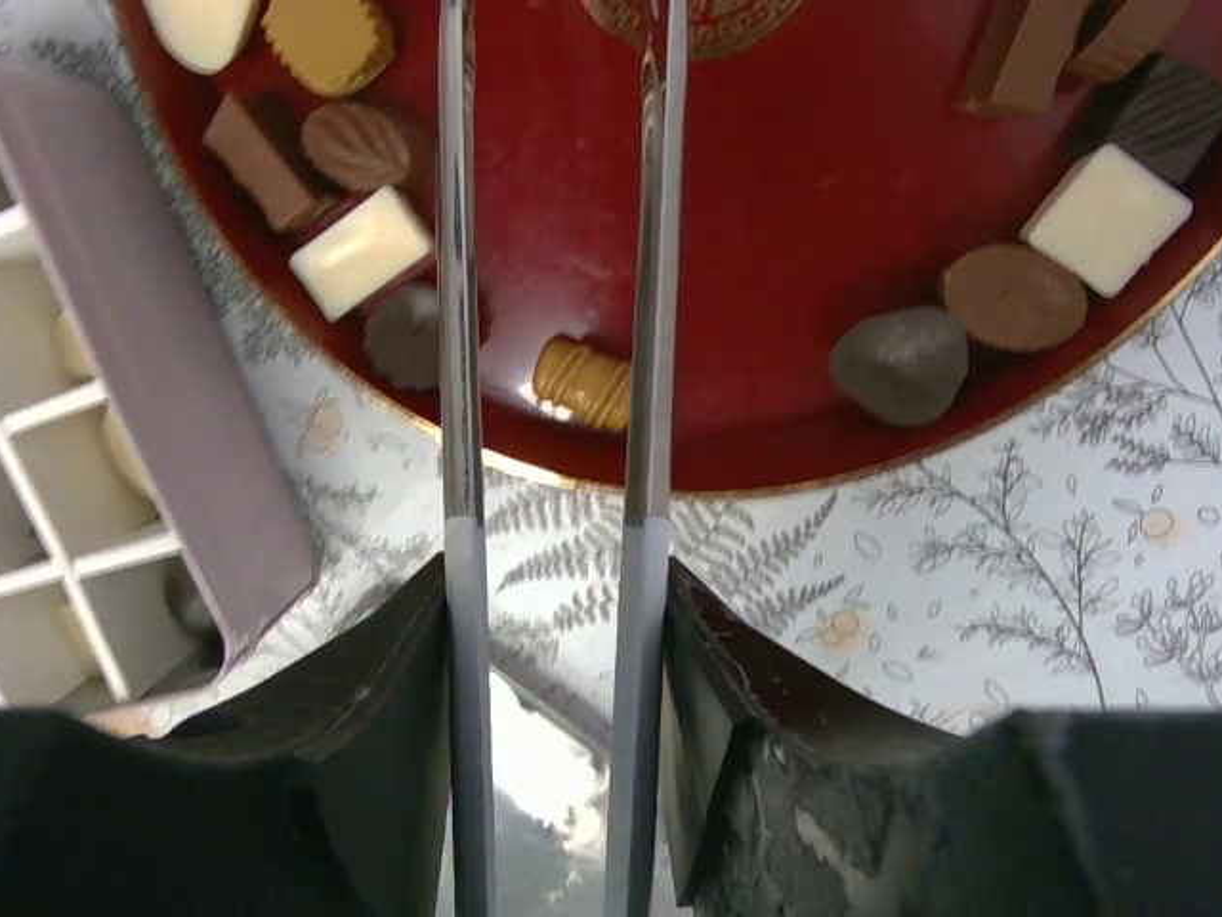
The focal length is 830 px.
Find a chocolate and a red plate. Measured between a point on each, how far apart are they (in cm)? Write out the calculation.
Chocolate: pixel (1016, 300), depth ≈ 20.8 cm
Red plate: pixel (854, 182), depth ≈ 22.1 cm
Difference in the image plane ≈ 5.0 cm
Depth difference = 22.1 − 20.8 = 1.3 cm
Distance = √(difference in the image plane² + depth difference²) = √(5.0² + 1.3²) = 5.2 cm
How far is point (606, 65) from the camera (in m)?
0.22
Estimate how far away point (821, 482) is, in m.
0.22
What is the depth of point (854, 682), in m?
0.27
